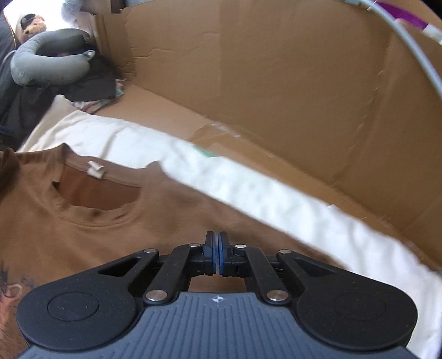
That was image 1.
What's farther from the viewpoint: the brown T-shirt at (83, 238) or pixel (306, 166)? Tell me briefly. It would be pixel (306, 166).
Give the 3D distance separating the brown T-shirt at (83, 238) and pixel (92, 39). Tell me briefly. I get 58.0 cm.
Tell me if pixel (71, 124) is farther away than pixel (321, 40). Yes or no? yes
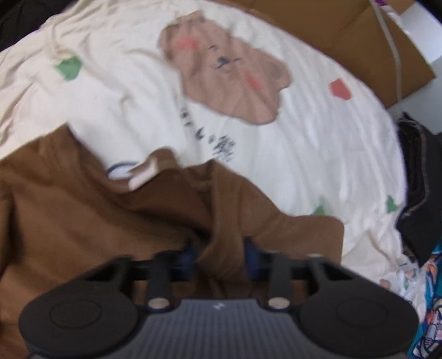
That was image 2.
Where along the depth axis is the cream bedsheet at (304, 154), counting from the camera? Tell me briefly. About 23.6 cm.
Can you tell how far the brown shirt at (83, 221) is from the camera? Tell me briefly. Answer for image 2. Estimated at 13.0 cm.
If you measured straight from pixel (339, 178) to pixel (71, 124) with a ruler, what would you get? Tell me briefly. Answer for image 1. Estimated: 44.8 cm.
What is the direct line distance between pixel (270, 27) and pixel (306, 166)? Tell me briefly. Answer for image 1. Around 17.3 cm.
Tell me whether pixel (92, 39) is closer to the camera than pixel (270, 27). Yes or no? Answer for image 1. no
